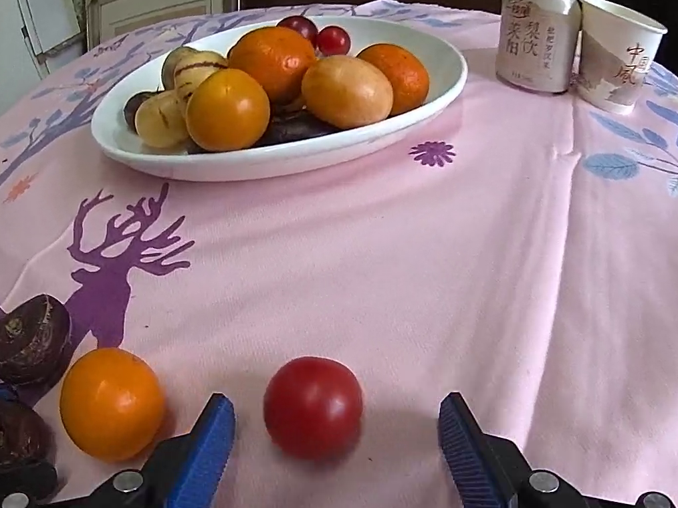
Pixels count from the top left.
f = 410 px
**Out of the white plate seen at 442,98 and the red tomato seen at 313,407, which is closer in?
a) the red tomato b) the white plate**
a

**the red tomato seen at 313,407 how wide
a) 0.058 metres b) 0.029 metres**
b

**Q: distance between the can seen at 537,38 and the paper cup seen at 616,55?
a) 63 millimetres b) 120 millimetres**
a

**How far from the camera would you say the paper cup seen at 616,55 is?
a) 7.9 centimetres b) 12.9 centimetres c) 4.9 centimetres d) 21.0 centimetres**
d

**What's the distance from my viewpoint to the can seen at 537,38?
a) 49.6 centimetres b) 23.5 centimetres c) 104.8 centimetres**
b

